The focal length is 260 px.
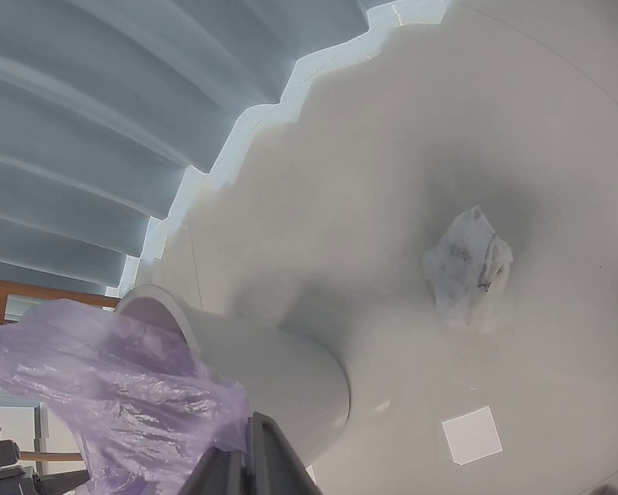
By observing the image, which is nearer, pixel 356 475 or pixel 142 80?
pixel 356 475

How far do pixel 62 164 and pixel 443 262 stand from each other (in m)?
0.678

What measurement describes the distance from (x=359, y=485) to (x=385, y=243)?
30.6 centimetres

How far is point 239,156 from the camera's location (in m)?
0.548

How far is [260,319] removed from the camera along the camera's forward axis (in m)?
0.410

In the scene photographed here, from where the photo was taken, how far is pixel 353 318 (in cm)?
32.4

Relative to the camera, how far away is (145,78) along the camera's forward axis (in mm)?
384

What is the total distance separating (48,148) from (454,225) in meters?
0.691

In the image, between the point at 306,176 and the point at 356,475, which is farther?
the point at 306,176

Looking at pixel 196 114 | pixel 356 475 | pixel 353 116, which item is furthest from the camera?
pixel 196 114

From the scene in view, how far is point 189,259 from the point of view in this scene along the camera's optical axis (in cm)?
54.2

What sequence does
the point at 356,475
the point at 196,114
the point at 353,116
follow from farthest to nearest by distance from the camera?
1. the point at 196,114
2. the point at 353,116
3. the point at 356,475

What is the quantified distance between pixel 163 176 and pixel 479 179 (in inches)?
25.21

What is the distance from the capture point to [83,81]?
29.6 centimetres

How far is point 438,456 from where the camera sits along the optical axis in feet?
0.708

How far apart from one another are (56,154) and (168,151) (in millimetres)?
246

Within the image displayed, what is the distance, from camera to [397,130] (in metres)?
0.363

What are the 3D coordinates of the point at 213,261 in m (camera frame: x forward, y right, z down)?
(0.492, -0.191, 0.025)

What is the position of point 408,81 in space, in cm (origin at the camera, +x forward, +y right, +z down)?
(37.2, 16.4, -26.0)

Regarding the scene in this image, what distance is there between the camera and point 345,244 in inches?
14.20

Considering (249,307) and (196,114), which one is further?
(196,114)

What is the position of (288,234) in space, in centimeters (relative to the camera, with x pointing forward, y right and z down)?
(41.4, -3.2, -2.2)

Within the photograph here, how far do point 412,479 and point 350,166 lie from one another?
1.366 ft
